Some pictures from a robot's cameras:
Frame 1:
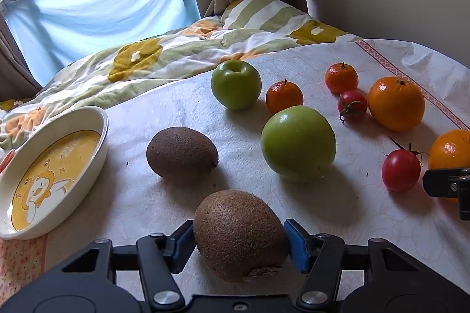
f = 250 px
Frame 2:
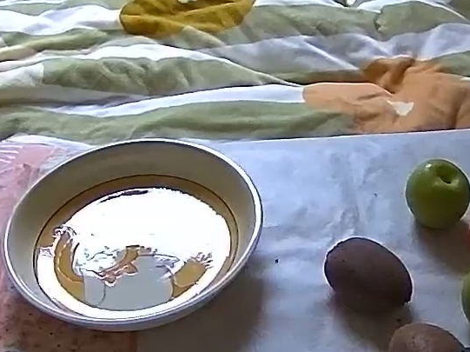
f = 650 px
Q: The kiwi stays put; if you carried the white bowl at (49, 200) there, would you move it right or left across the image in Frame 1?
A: Right.
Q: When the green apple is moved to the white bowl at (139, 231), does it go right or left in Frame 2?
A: Left.
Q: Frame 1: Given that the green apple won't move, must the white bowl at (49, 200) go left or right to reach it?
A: Right.
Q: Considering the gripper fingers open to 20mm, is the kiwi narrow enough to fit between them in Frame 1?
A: No.
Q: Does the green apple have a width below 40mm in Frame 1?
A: No.
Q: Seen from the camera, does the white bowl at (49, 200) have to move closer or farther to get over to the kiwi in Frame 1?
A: Closer.
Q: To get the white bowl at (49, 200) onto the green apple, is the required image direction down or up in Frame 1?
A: Up.
